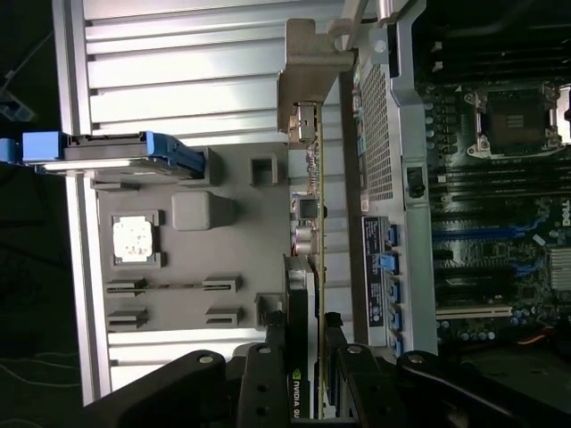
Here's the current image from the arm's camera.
larger camera distance point (357, 390) or point (246, 108)	point (246, 108)
the CPU chip near (135, 238) depth	38.4 cm
sensor-to-point (99, 33) distance	40.6 cm
distance camera to point (479, 174)	36.8 cm
point (552, 75) observed depth	36.2 cm
point (206, 25) distance from lens	39.8 cm
